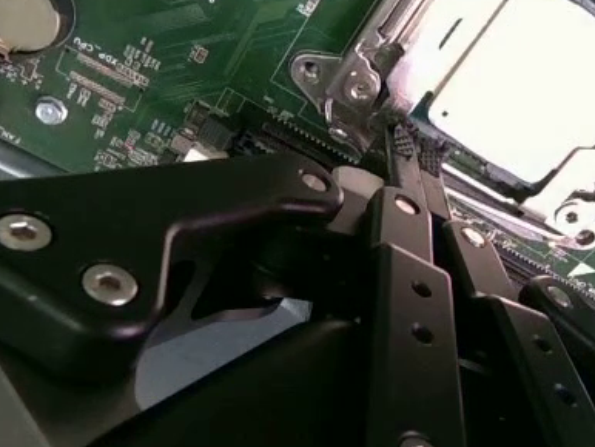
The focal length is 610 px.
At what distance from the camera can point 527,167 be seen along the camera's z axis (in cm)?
15.4

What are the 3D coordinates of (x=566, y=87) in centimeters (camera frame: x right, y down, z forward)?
(6.5, -3.3, 14.2)

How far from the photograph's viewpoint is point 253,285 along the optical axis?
111 millimetres

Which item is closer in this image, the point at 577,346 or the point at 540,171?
the point at 577,346

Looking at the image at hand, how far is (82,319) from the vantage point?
0.070m

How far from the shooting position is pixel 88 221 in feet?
0.272

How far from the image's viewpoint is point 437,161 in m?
0.151

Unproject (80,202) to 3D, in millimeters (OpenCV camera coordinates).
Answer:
(-29, -3, 85)

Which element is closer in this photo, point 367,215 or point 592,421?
point 592,421

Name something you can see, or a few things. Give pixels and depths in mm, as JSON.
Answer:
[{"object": "coin battery", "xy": [19, 6], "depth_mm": 146}]

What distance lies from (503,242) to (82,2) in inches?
5.13

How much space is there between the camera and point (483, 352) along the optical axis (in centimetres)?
9.8

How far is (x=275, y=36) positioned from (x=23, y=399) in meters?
0.105

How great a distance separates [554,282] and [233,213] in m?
0.070

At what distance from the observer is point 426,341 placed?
85 mm

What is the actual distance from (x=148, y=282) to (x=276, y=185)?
0.036 metres

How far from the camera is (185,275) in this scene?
98 mm

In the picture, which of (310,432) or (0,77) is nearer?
(310,432)
